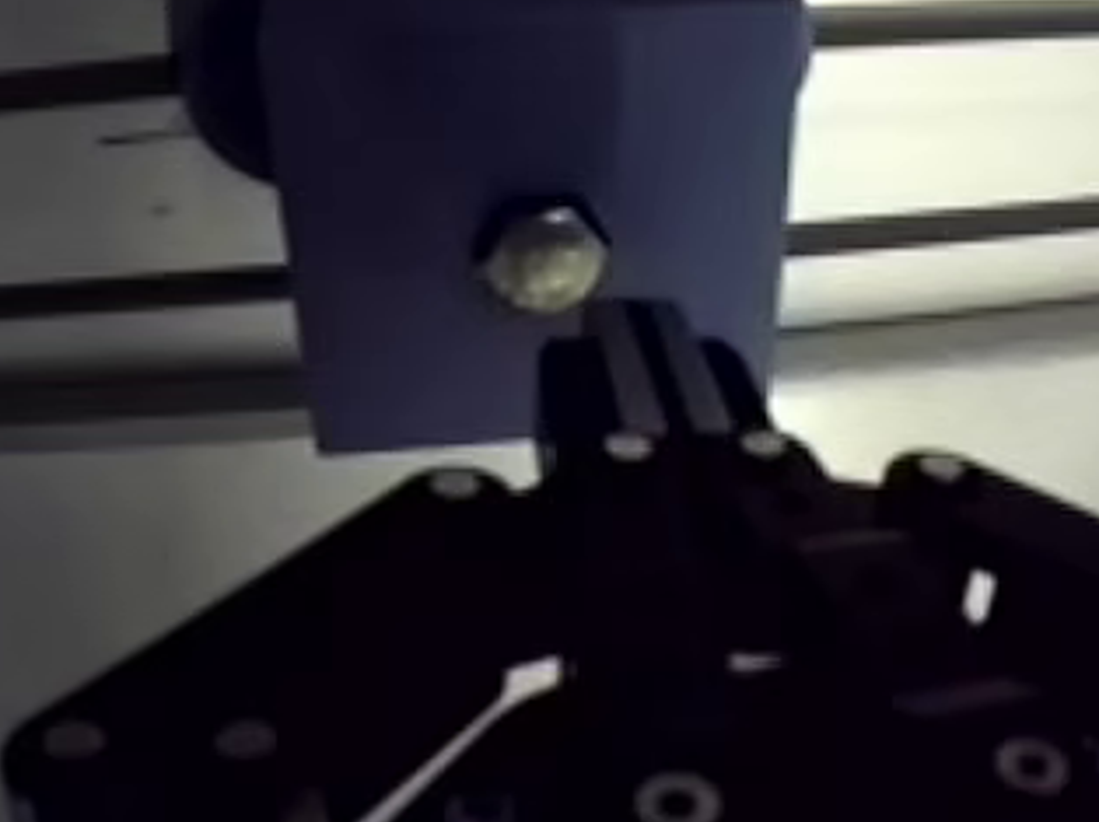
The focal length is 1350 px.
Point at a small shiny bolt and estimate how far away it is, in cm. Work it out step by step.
Position in the image: (547, 250)
Endpoints: (481, 258), (607, 258)
Apparent size = 607 - 481 = 126 px
True size ~ 1.8 cm
Depth = focal length * true size / apparent size = 1350 * 1.8 / 126 = 19.3 cm
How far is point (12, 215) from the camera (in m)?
0.272
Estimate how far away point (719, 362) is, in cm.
16.3
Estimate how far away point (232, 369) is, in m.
0.297
